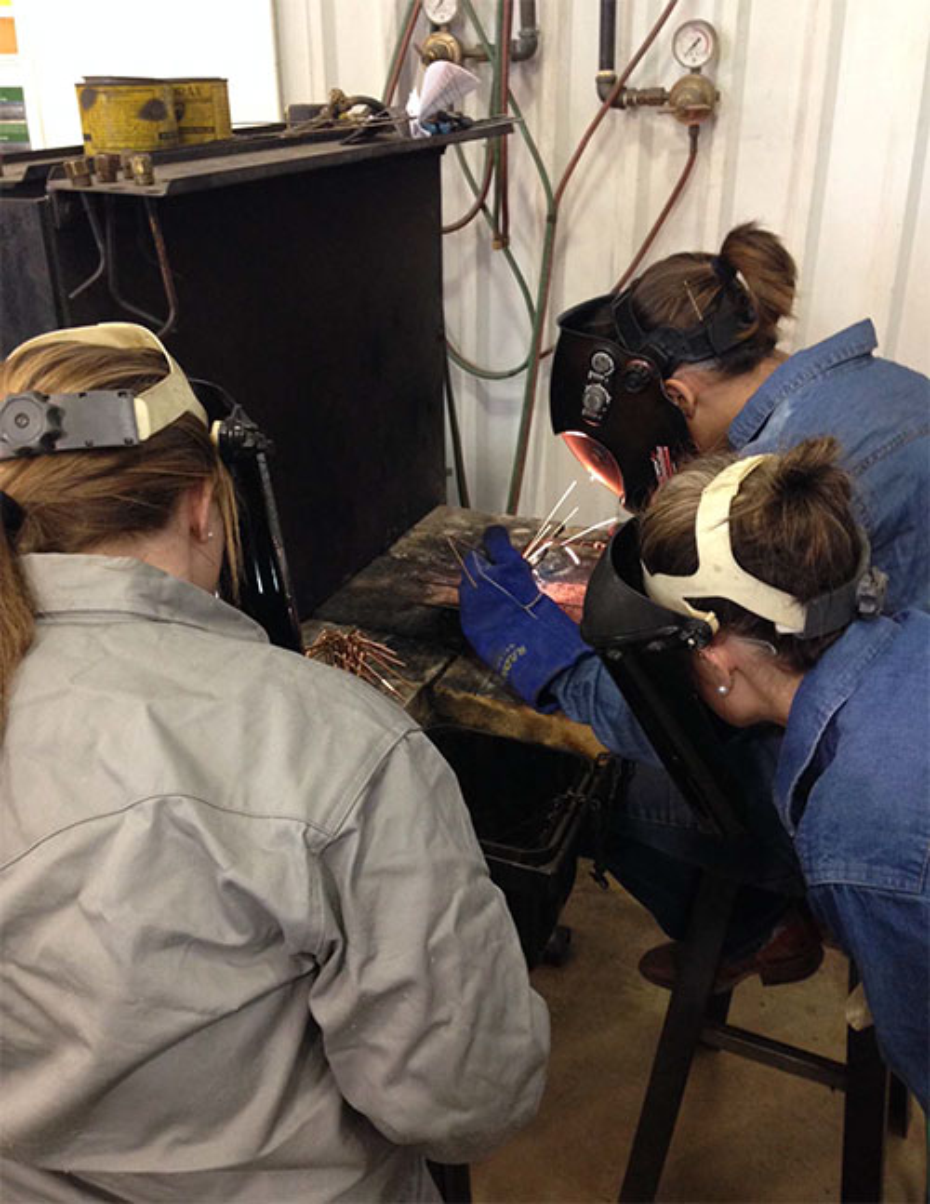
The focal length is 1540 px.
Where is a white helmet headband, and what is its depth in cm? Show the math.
Position in the image: (737, 577)
Endpoints: (694, 536), (841, 626)
Size in the image = √((841 − 694)² + (626 − 536)²) = 172 px
Real size ≈ 15.5 cm
Depth = focal length × real size / size in the image = 1540 × 15.5 / 172 = 138.8 cm
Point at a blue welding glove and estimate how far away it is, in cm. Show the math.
Position in the image: (516, 620)
Endpoints: (484, 533), (555, 708)
Size in the image = √((555 − 484)² + (708 − 533)²) = 189 px
Real size ≈ 22.1 cm
Depth = focal length × real size / size in the image = 1540 × 22.1 / 189 = 180.1 cm
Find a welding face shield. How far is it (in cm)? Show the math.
Position in the image: (663, 680)
Endpoints: (607, 546), (730, 836)
Size in the image = √((730 − 607)² + (836 − 546)²) = 315 px
Real size ≈ 29.9 cm
Depth = focal length × real size / size in the image = 1540 × 29.9 / 315 = 146.2 cm
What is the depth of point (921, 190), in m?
2.139
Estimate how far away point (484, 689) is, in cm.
179.4
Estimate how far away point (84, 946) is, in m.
1.159
